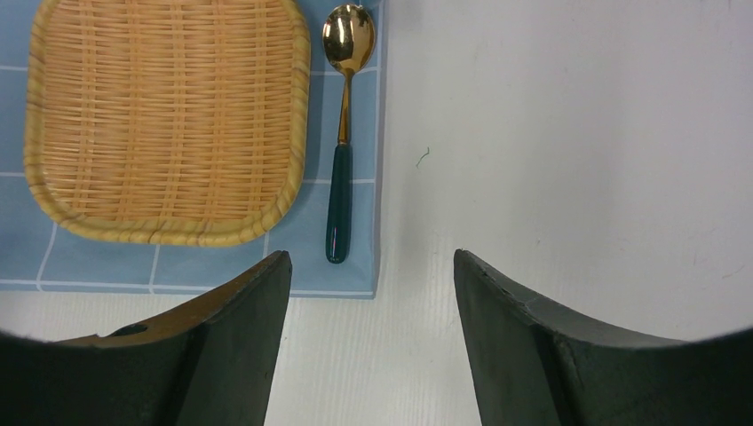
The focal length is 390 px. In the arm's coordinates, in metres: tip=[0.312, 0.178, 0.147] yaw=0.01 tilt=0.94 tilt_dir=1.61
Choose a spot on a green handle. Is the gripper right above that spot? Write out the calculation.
Green handle: pixel (338, 216)
Where the gripper would land: (378, 246)
Offset right in the picture ≈ -0.028 m
Offset up in the picture ≈ 0.021 m
Picture right, in the arm's axes = (cos(yaw), sin(yaw)) = (cos(0.01), sin(0.01)) = (1.000, 0.010)
Picture up, in the arm's axes = (-sin(yaw), cos(yaw)) = (-0.010, 1.000)
Move = offset right × picture right + offset up × picture up = -0.028 × (1.000, 0.010) + 0.021 × (-0.010, 1.000) = (-0.028, 0.021) m
New position = tip + move = (0.312, 0.178) + (-0.028, 0.021) = (0.284, 0.199) m
Distance to move = √((-0.028)² + 0.021²) = 0.035 m
Lined up (within 0.02 m)? 0.035 ≥ 0.02, so no
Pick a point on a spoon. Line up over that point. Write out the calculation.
Spoon: pixel (349, 37)
Where the gripper would land: (378, 246)
Offset right in the picture ≈ -0.020 m
Offset up in the picture ≈ 0.145 m
Picture right, in the arm's axes = (cos(yaw), sin(yaw)) = (cos(0.01), sin(0.01)) = (1.000, 0.010)
Picture up, in the arm's axes = (-sin(yaw), cos(yaw)) = (-0.010, 1.000)
Move = offset right × picture right + offset up × picture up = -0.020 × (1.000, 0.010) + 0.145 × (-0.010, 1.000) = (-0.021, 0.145) m
New position = tip + move = (0.312, 0.178) + (-0.021, 0.145) = (0.291, 0.323) m
Distance to move = √((-0.021)² + 0.145²) = 0.147 m
Lined up before the move (within 0.02 m)? 0.147 ≥ 0.02, so no
